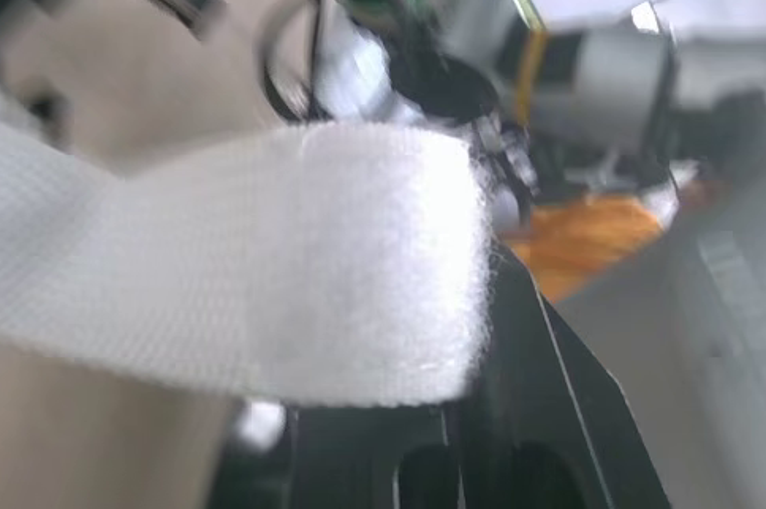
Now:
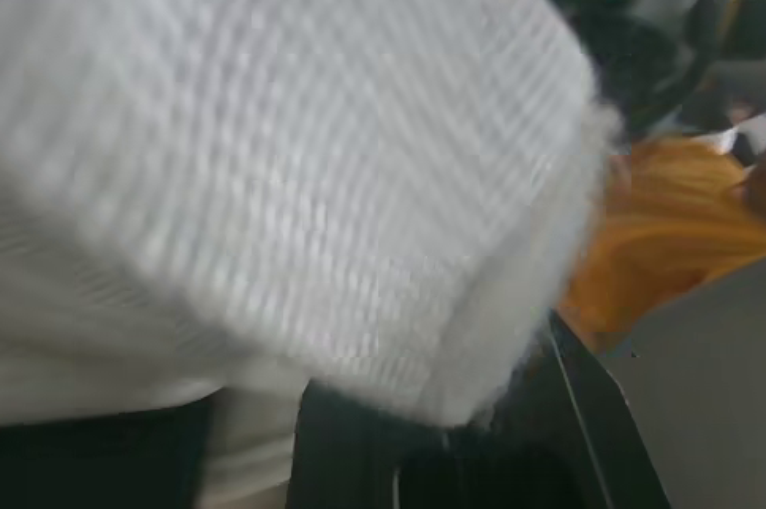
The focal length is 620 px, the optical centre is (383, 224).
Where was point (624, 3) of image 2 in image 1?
[432, 41]
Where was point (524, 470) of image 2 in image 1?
on the gripper
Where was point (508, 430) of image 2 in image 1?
on the gripper
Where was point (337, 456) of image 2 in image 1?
on the gripper
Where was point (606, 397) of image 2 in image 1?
on the gripper
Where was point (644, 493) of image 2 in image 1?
on the gripper
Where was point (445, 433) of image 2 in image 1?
on the gripper
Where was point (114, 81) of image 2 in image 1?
out of view
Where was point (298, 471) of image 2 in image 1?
on the gripper
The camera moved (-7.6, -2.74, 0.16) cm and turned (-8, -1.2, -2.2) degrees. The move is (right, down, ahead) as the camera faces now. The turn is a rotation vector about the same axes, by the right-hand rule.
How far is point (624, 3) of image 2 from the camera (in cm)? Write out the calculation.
Match in image 1: (432, 41)
Lens distortion: small
Without the rotation = (432, 41) rotated by (8, 1.2, 2.2) degrees = (457, -56)
Disparity in x = 457 − 624 = -167 px
Pixels from centre = 457 − 383 = 74 px
Depth = (focal length × move right − pixels from centre × move ahead) / disparity = (620 × (-7.6) − 74 × 0.16) / (-167) = (-4712 − 11.84) / (-167) = -4723.84 / (-167) = 28.3 cm
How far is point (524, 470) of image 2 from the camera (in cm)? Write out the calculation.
Match in image 1: it moves with the camera, so can't triangulate
Depth ≈ 6.0 cm
